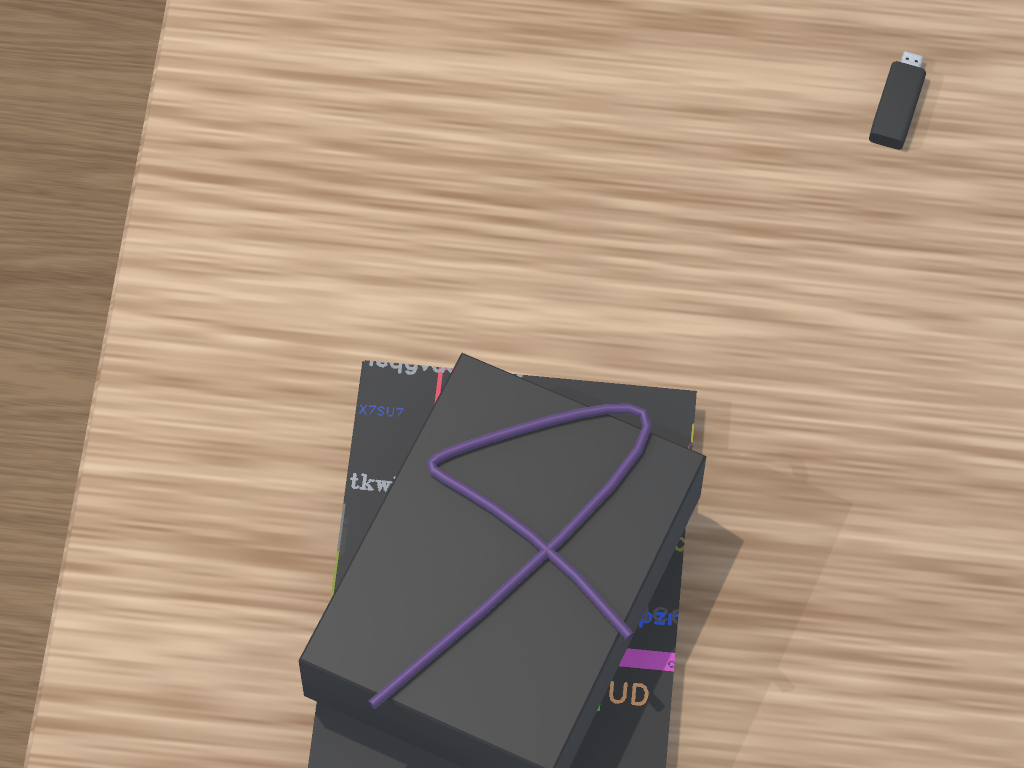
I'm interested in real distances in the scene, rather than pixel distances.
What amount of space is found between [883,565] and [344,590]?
0.202 metres

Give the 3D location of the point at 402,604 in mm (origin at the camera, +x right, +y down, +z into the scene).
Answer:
(-38, 76, 1081)

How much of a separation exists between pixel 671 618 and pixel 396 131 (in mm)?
231

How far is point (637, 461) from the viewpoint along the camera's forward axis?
110.5cm

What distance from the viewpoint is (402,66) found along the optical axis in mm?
1232

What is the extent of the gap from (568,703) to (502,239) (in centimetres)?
21.2

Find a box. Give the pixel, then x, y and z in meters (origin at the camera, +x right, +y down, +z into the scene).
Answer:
(465, 553), at (-0.016, 0.059, 1.089)

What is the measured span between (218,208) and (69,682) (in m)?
0.198

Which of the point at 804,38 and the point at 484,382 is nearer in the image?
the point at 484,382

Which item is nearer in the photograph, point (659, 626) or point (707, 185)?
point (659, 626)

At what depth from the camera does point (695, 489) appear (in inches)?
43.91

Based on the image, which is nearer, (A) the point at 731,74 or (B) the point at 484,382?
(B) the point at 484,382

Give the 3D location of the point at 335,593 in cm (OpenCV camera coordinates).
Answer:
(-6.1, 7.2, 108.2)

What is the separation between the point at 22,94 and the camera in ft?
6.789

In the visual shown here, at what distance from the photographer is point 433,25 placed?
1.240 meters

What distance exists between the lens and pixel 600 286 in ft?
3.904

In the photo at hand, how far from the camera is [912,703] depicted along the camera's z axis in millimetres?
1118

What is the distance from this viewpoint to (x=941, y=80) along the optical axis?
4.037 feet
